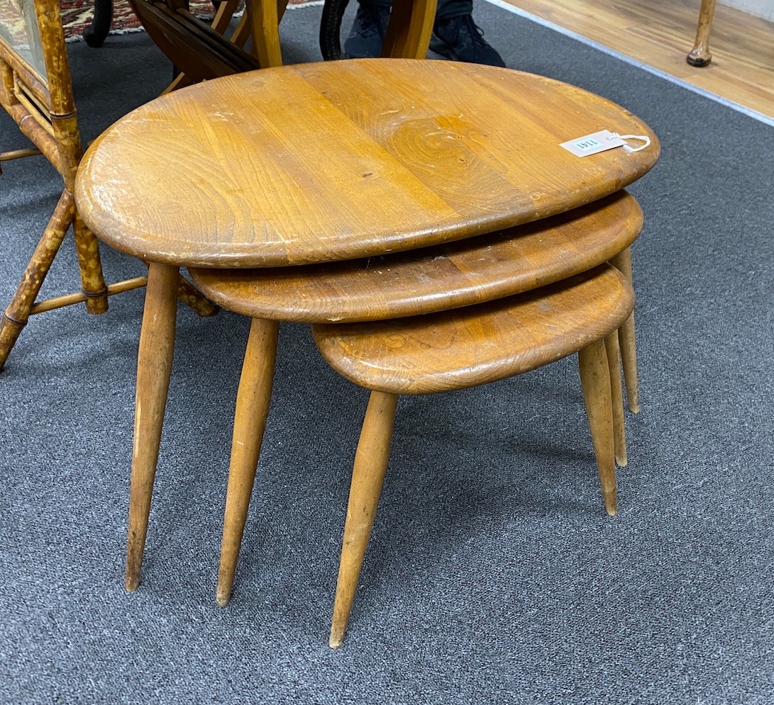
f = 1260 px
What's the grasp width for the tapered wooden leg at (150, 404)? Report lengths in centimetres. 3
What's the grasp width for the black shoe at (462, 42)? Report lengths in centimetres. 9
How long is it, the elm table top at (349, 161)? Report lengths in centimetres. 57
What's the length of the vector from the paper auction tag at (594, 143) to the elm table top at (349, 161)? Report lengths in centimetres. 25
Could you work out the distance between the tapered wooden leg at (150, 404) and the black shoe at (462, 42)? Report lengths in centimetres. 152
